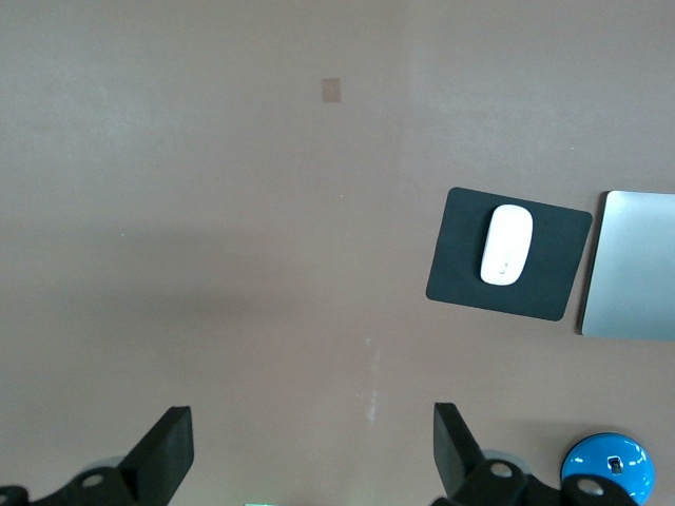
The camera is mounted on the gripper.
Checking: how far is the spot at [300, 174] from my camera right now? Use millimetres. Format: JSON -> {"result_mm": 546}
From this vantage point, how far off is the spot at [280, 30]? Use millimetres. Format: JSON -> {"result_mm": 506}
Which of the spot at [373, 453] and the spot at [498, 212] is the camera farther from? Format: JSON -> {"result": "spot at [373, 453]"}
